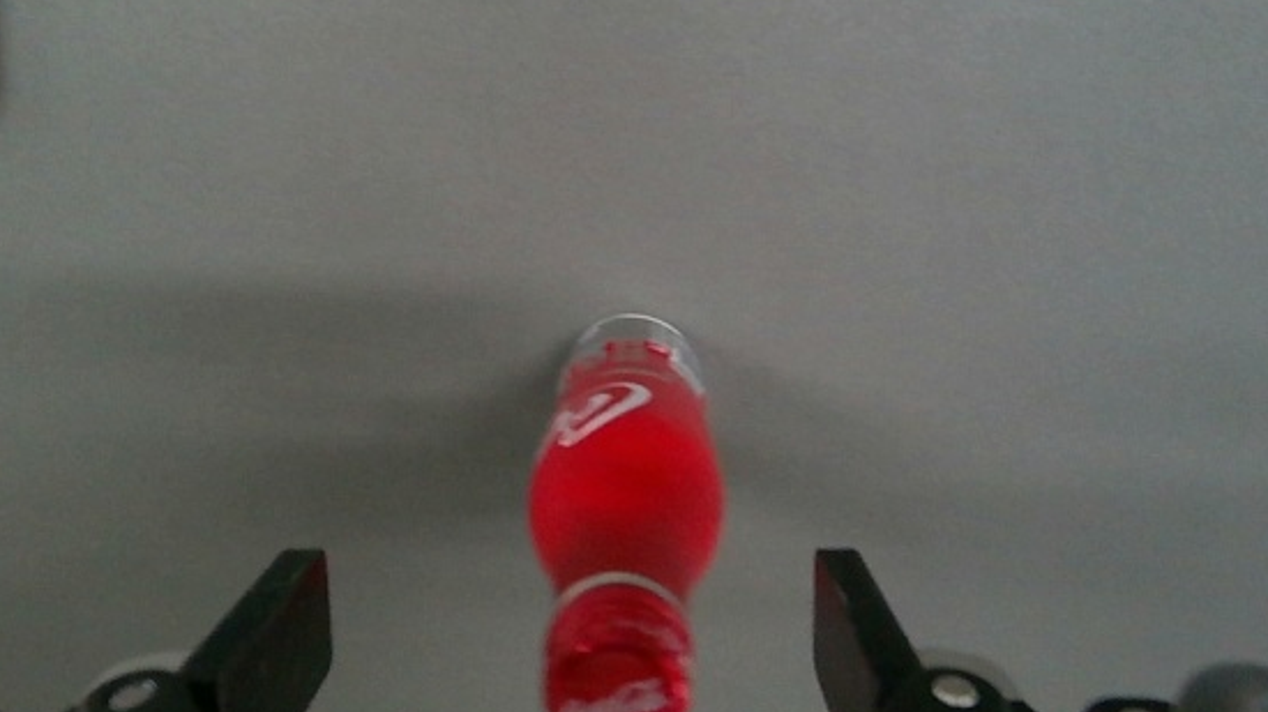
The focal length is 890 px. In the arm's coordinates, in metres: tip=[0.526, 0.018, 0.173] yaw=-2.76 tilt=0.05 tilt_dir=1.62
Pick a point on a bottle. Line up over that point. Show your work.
Bottle: at (623, 489)
Where the gripper would land: (586, 418)
Gap right in the image ≈ 0.010 m
Gap up in the image ≈ -0.007 m
Image right, in the arm's axes = (cos(yaw), sin(yaw)) = (cos(-2.76), sin(-2.76)) = (-0.928, -0.372)
Image up, in the arm's axes = (-sin(yaw), cos(yaw)) = (0.372, -0.928)
Move = gap right × image right + gap up × image up = 0.010 × (-0.928, -0.372) + (-0.007) × (0.372, -0.928) = (-0.012, 0.003) m
Target = tip + move = (0.526, 0.018) + (-0.012, 0.003) = (0.514, 0.021) m
Distance to move = √((-0.012)² + 0.003²) = 0.012 m
Lined up to begin with (within 0.02 m)? 0.012 < 0.02, so yes
